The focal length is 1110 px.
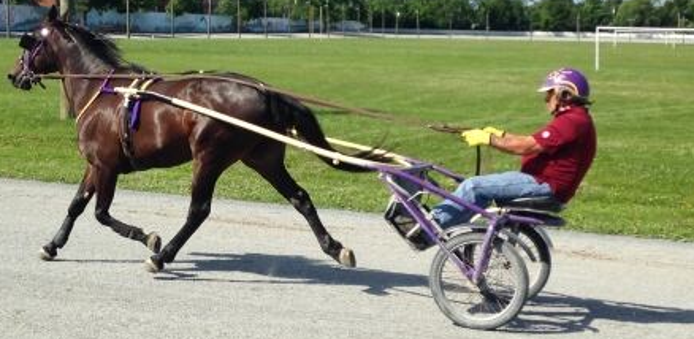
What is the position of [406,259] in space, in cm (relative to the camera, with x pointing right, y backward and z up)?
(55, -1047, -84)

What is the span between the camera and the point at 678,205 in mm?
15718

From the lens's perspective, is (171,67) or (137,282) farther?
(171,67)

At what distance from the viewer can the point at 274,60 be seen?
58370 millimetres

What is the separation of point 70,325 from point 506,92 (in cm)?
3071

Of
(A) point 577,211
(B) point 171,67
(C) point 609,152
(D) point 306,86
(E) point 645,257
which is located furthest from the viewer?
(B) point 171,67

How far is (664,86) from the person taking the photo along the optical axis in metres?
42.3

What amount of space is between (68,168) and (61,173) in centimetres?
71

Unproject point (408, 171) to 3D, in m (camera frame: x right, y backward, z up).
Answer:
(0.45, -8.22, -0.02)

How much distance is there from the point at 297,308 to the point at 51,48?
3.85 meters

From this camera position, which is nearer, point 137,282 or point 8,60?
point 137,282

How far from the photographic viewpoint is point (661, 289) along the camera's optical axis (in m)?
9.47

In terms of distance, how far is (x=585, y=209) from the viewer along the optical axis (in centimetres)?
1467

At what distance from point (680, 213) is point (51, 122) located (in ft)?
45.8

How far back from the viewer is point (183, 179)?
54.0ft

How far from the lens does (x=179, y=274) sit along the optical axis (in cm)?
923

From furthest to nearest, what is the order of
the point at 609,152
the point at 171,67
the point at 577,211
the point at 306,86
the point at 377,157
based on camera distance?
the point at 171,67 → the point at 306,86 → the point at 609,152 → the point at 577,211 → the point at 377,157

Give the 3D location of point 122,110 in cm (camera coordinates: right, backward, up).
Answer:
(-190, -932, 50)

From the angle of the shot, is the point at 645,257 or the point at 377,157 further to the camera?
the point at 645,257

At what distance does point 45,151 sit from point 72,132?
2.79 m

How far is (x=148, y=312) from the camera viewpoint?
7.83 m

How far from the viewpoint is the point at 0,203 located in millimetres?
12977

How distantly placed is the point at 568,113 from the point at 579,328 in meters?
1.54
